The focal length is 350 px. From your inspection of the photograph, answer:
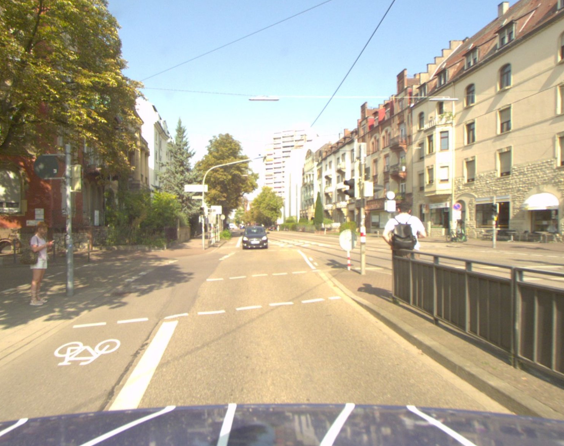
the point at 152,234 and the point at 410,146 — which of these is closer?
the point at 152,234

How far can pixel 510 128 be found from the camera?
30814 millimetres

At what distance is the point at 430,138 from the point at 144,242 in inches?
1236

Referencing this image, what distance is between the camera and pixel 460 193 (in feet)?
117

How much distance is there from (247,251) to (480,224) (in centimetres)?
2273

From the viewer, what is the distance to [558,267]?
46.0 feet

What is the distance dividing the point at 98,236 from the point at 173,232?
6.12 meters

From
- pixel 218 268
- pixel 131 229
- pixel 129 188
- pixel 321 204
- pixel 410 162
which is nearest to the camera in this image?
pixel 218 268

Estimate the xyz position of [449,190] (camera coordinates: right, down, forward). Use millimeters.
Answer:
(15759, -3070, 36800)

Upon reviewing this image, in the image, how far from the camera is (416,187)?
43042 mm

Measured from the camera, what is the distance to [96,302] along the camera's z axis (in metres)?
7.56

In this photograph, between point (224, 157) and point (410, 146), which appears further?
point (410, 146)

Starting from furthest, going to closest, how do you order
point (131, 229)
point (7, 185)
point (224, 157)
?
point (224, 157) > point (131, 229) > point (7, 185)

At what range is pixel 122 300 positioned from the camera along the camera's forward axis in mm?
7874

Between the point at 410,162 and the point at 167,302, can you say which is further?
the point at 410,162

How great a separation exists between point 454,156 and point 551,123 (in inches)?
384

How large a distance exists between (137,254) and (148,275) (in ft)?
25.0

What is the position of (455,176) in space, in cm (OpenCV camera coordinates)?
(1612, -440, 3641)

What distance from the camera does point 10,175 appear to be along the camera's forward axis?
16171mm

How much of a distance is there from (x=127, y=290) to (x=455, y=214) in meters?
34.3

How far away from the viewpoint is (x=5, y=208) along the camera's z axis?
16.0 meters

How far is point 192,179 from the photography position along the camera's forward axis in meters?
35.3

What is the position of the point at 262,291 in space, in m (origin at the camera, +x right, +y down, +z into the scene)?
(-0.56, 1.74, 8.78)
